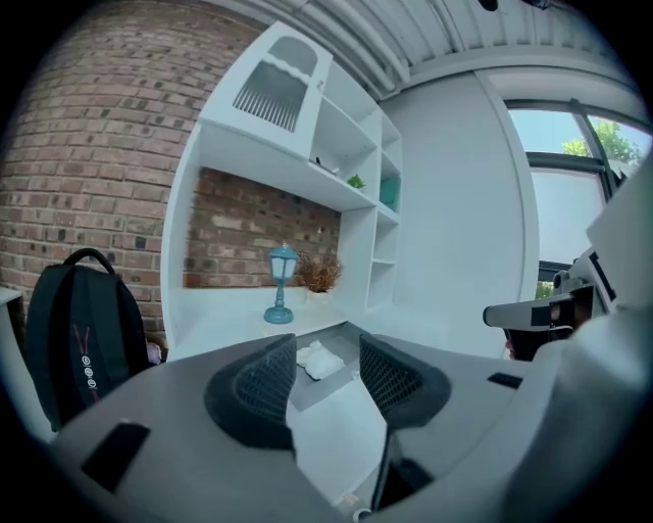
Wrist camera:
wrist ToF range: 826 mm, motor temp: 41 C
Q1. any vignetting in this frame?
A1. Yes, the corners are black from the fisheye lens.

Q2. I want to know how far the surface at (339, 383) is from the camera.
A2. Somewhere near 9.0 in.

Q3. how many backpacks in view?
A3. just one

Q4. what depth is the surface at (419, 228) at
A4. 30.9 in, roughly.

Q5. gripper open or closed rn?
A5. open

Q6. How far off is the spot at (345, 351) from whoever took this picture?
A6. Its depth is about 14.0 in.

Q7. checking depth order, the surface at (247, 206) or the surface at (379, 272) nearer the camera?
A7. The surface at (247, 206), I think.

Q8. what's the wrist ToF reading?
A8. 826 mm

